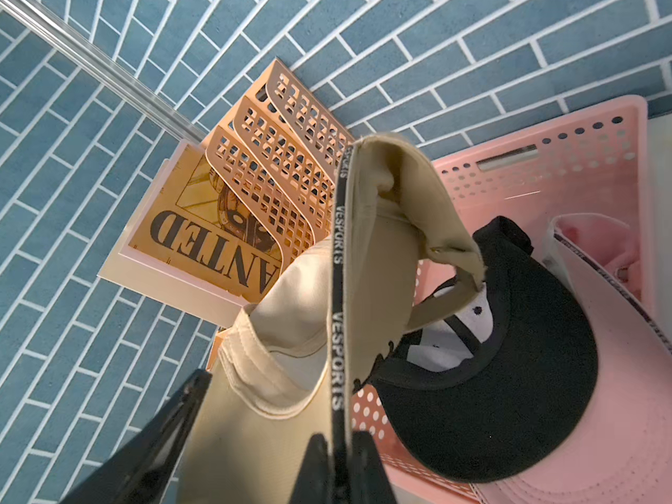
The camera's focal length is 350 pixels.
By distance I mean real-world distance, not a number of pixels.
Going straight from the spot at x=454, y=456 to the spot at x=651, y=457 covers 4.5 inches.
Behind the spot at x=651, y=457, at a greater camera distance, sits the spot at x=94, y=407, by 17.1 inches.
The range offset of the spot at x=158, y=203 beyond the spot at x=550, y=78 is 5.2 inches.
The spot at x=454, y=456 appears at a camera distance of 10.5 inches.
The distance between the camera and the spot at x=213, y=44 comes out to 21.2 inches.
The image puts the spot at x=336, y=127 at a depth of 22.9 inches.
